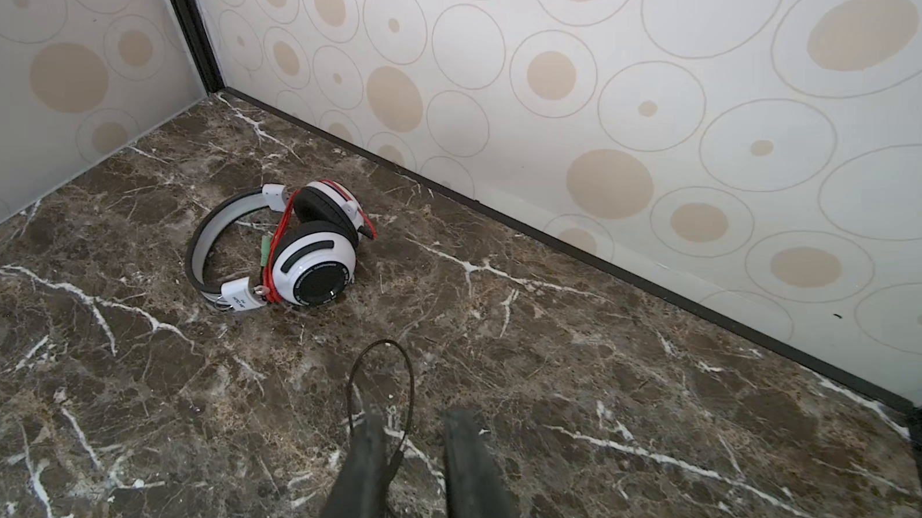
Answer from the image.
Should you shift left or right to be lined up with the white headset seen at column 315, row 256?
Looks like left.

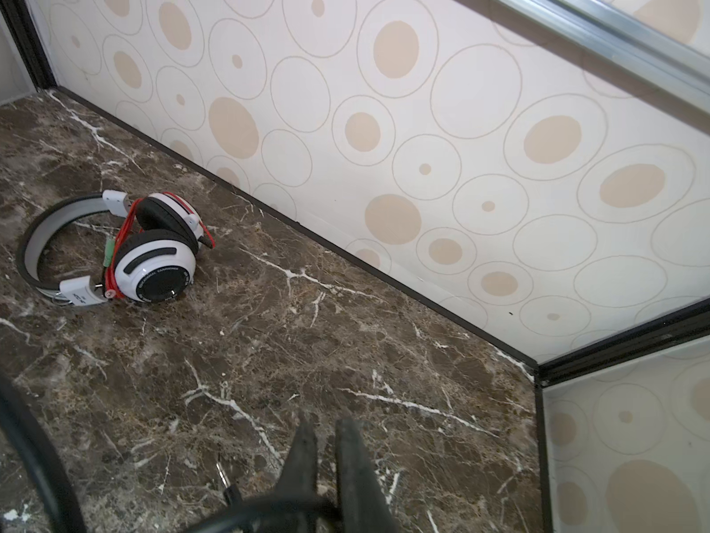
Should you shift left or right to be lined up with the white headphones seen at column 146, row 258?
Looks like left.

